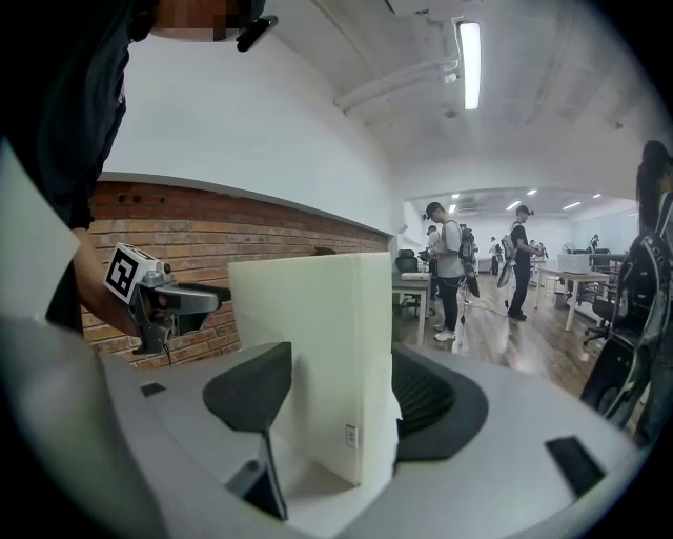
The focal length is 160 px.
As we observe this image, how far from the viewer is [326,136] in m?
1.19

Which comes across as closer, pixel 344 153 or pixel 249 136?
pixel 249 136

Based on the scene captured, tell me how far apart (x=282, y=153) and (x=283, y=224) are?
0.47m

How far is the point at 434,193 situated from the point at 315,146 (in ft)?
7.85

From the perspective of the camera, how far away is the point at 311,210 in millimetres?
1132

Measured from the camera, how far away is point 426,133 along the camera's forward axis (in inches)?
83.23

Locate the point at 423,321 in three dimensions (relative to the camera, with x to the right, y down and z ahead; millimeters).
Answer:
(832, 532, 1421)

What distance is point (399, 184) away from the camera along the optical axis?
109.07 inches

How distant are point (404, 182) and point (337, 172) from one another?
2020 millimetres

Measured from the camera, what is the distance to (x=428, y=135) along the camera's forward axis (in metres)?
2.17

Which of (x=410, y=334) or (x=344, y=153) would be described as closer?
(x=344, y=153)

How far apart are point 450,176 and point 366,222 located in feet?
6.62

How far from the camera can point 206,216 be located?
0.64 metres

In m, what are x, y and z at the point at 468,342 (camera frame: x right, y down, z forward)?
(1.570, 0.909, 1.511)

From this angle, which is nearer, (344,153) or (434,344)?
(344,153)

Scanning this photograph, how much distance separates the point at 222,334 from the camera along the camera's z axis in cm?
69.1

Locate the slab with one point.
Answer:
(317,348)

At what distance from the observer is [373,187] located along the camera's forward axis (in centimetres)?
205.6
